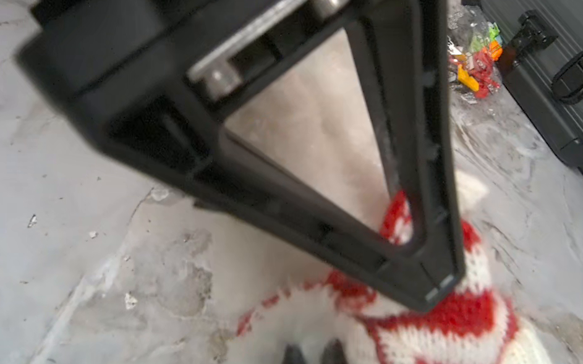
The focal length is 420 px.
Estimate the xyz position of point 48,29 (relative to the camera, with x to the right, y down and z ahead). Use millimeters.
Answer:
(-31, -18, 53)

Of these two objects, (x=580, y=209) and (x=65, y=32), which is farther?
(x=580, y=209)

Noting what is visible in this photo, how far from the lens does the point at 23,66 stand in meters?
0.054

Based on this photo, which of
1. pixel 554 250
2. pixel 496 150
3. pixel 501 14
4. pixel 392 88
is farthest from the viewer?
pixel 501 14

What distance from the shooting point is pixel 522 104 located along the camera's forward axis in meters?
0.411

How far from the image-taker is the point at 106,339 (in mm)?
188

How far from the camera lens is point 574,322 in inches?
11.61

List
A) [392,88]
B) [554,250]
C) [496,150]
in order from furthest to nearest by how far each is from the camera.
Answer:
[496,150] > [554,250] > [392,88]

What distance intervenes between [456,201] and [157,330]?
15.3 cm

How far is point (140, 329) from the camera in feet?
0.637

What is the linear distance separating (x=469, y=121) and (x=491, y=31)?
12.0cm

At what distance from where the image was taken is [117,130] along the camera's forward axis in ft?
0.191

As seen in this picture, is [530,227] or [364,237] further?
[530,227]

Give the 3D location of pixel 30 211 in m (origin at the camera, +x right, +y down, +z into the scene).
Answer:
(-0.117, 0.011, 0.199)

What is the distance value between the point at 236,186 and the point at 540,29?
1.408ft

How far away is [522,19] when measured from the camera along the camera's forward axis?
0.393 m

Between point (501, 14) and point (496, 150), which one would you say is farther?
point (501, 14)

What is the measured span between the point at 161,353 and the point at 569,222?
33.2 centimetres

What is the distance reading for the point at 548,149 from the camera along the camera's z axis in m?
0.397

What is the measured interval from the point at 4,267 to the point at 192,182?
0.163m

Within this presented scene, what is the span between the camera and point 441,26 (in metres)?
0.069

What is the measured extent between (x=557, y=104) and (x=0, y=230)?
444 millimetres

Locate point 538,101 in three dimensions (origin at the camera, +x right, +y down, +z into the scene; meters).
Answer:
(0.246, -0.076, 0.396)
